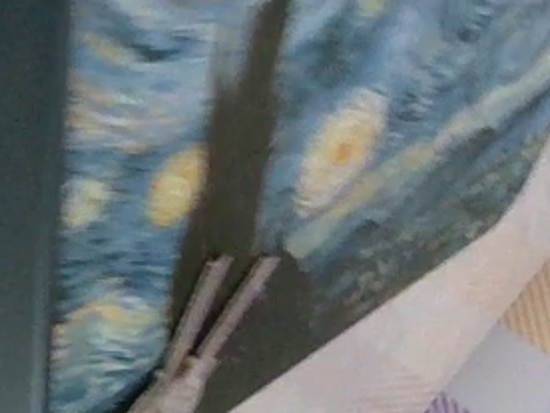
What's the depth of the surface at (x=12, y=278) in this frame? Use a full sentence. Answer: The surface at (x=12, y=278) is at a depth of 9.4 centimetres.
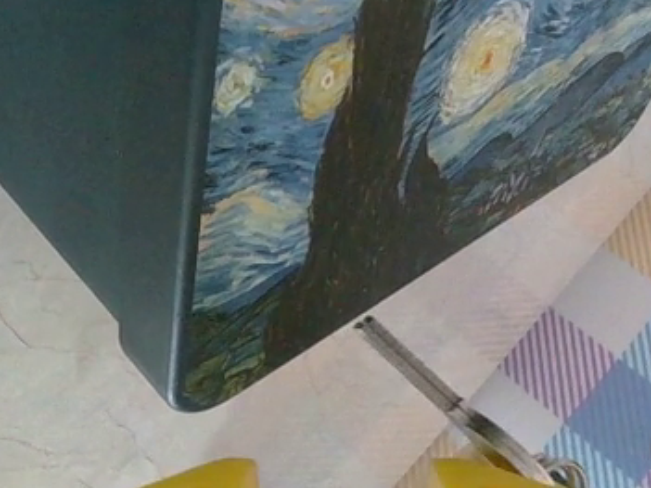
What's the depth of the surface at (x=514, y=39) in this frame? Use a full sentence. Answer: The surface at (x=514, y=39) is at a depth of 12.5 centimetres.
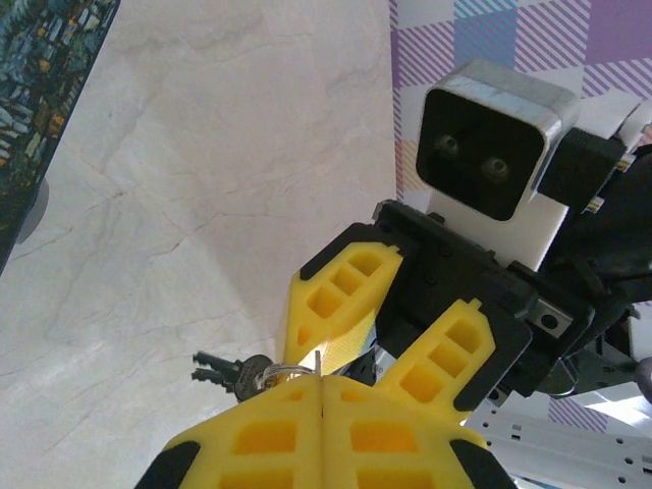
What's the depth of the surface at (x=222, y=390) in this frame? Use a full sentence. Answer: The surface at (x=222, y=390) is at a depth of 33.4 centimetres.
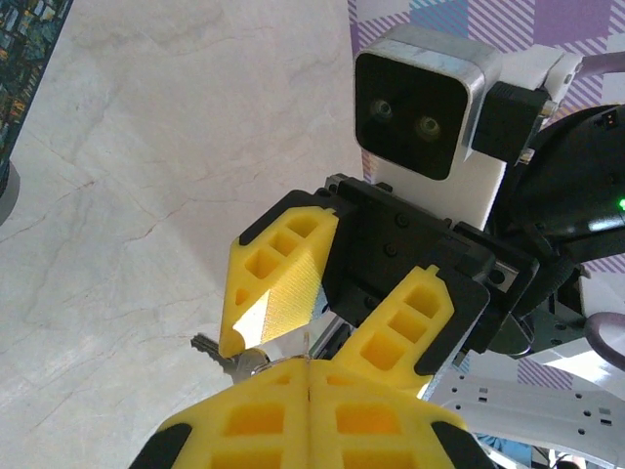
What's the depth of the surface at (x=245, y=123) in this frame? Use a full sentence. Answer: The surface at (x=245, y=123) is at a depth of 37.5 centimetres.
